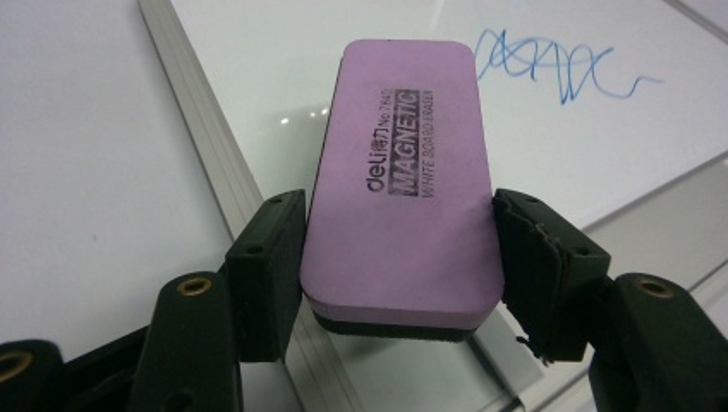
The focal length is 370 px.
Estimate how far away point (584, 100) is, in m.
0.243
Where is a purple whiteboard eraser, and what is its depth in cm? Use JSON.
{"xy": [402, 275], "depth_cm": 8.5}
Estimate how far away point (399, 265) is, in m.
0.087
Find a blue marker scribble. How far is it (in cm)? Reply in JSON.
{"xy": [526, 55], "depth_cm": 25.9}
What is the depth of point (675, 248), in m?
0.190
